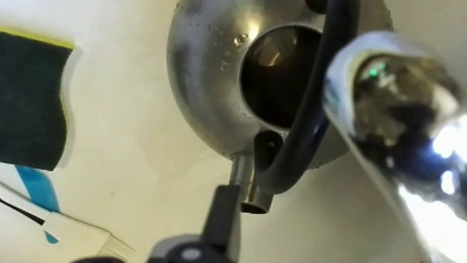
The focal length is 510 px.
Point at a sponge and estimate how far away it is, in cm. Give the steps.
Pixel: (19, 98)
Edges: (18, 165), (25, 36)
Span in pixels = √((25 − 18)² + (165 − 36)²) = 129 px
Actual span ≈ 11.5 cm
Depth = focal length × actual span ÷ span in pixels = 510 × 11.5 ÷ 129 = 45.5 cm
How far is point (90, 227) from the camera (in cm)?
51.0
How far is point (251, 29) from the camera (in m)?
0.344
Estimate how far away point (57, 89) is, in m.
0.444
